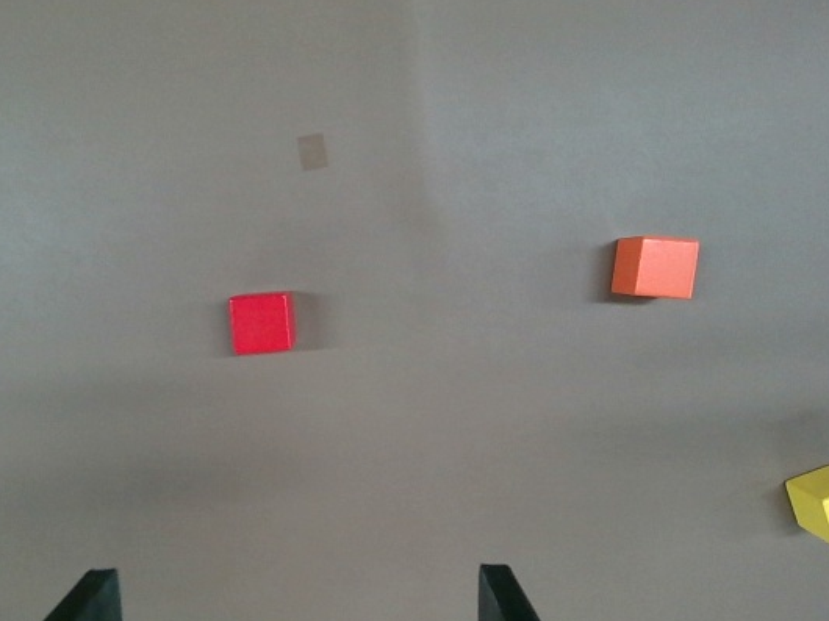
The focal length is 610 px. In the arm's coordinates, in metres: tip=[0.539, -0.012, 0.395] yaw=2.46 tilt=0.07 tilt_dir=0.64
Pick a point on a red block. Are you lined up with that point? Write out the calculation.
Red block: pixel (261, 315)
Where the gripper would land: (337, 349)
Gap right in the picture ≈ -0.061 m
Gap up in the picture ≈ 0.038 m
Picture right, in the arm's axes = (cos(yaw), sin(yaw)) = (cos(2.46), sin(2.46)) = (-0.777, 0.630)
Picture up, in the arm's axes = (-sin(yaw), cos(yaw)) = (-0.630, -0.777)
Move = gap right × picture right + gap up × picture up = -0.061 × (-0.777, 0.630) + 0.038 × (-0.630, -0.777) = (0.023, -0.068) m
Goal = tip + move = (0.539, -0.012) + (0.023, -0.068) = (0.562, -0.080) m
Length of the move = √(0.023² + (-0.068)²) = 0.072 m
Lined up (within 0.02 m)? 0.072 ≥ 0.02, so no
